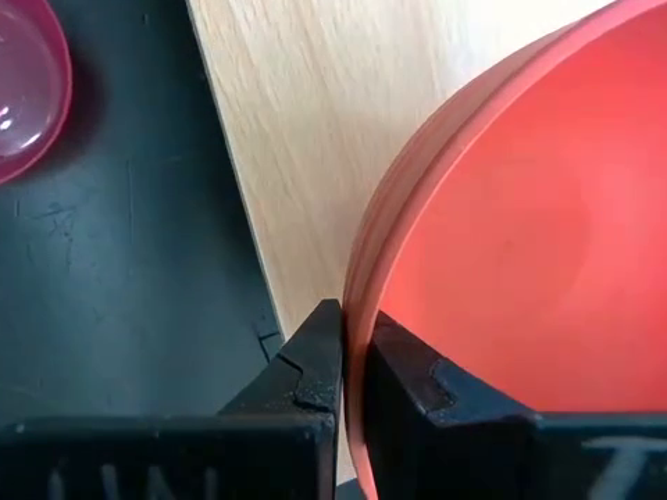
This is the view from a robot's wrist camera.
**Question:** Find which of the surface at (598,289) and the surface at (132,107) lies farther from the camera.
**Answer:** surface at (132,107)

**Question:** How far away does the surface at (502,221) sit from the point where this was shot, in inches? A rough figure will do. Number only.
**Answer:** 5

**Question:** In this picture, how far from the camera is the surface at (592,171), in inches? A rough figure will do. Number only.
**Answer:** 5

**Question:** What's the distance to the red bowl at (564,238) from the camera position, in inches? A rough figure will do. Number only.
**Answer:** 5

